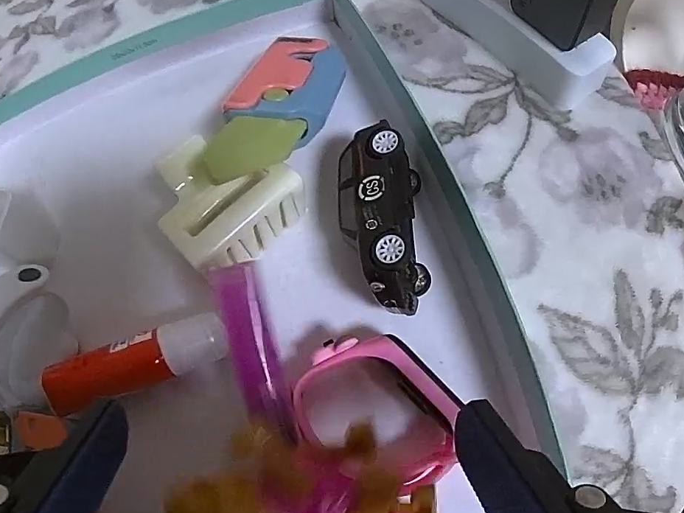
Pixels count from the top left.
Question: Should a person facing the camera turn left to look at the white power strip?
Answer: yes

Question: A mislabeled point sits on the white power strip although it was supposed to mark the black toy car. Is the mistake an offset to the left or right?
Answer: right

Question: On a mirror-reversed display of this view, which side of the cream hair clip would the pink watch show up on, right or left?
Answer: left

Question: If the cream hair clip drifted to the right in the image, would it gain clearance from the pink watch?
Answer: no

